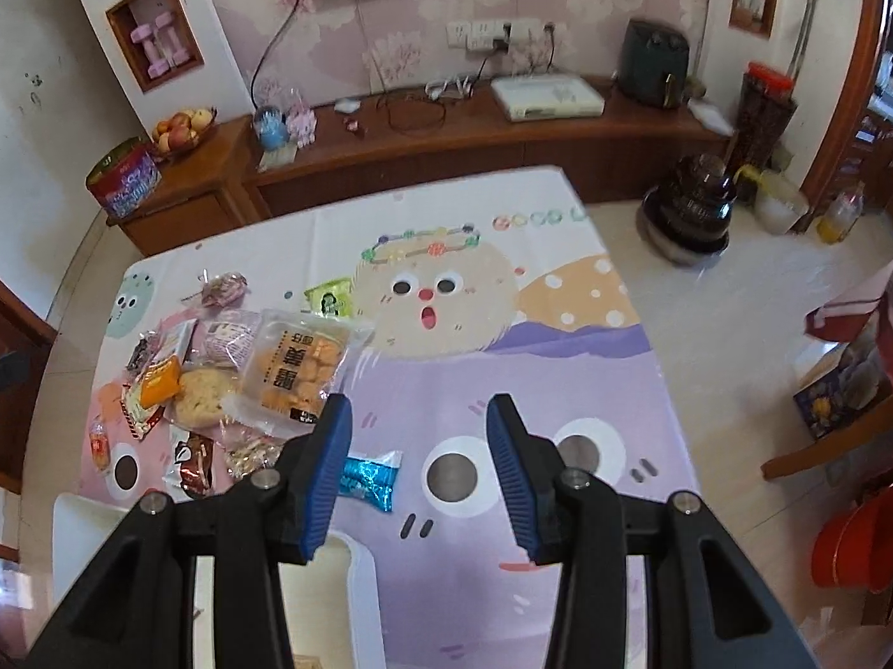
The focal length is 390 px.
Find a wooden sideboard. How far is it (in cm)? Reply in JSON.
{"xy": [613, 155], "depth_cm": 110.5}
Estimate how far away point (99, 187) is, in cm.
83.9
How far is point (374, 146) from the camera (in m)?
1.08
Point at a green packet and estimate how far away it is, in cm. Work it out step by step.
Pixel: (329, 299)
Edges: (307, 299), (351, 297)
Size in the image = sqrt((351 - 307)^2 + (299 - 297)^2) = 44 px
True size ≈ 4.5 cm
Depth = focal length * true size / size in the image = 390 * 4.5 / 44 = 39.9 cm
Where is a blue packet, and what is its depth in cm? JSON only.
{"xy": [369, 480], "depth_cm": 27.1}
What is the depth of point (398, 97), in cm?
124.7
